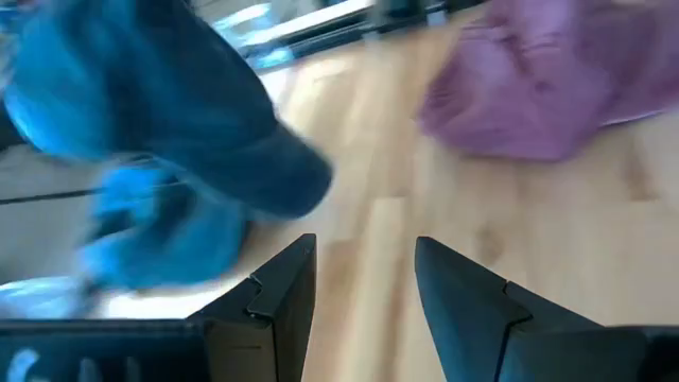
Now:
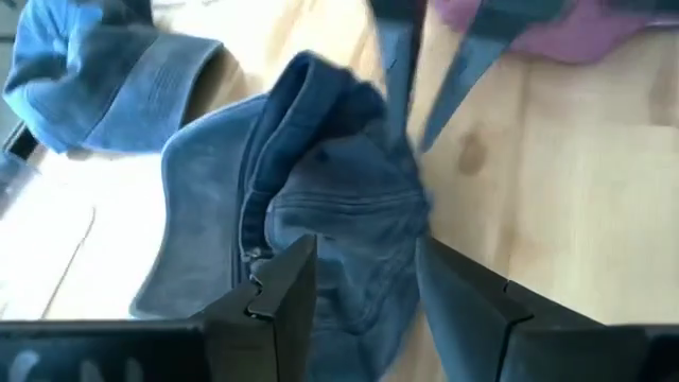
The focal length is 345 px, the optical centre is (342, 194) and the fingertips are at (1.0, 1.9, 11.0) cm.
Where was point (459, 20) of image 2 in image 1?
[451, 140]
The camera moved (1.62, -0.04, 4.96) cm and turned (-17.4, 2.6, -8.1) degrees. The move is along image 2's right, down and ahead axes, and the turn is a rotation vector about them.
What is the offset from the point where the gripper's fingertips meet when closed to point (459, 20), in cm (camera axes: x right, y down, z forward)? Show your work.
Same point in image 1: (451, 140)
Lens distortion: small, but the point shifts too little to triangulate reliably
Depth ≈ 25.0 cm
Right of the camera ≈ 8.6 cm
Down from the camera ≈ -12.7 cm
Offset = (right, down, depth) - fingertips = (8.6, -12.7, 25.0) - (1.0, 1.9, 11.0) = (7.6, -14.6, 14.0) cm
Between the fingers? no
